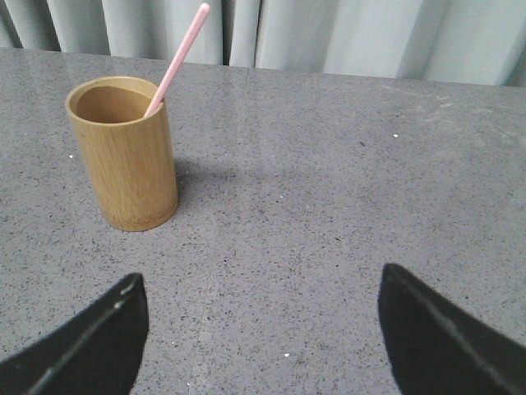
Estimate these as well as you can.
Question: the yellow-brown bamboo holder at (125,146) how wide
(in m) Number only.
Answer: 0.076

Question: how long is the yellow-brown bamboo holder at (125,146)
(in m) Number only.
Answer: 0.147

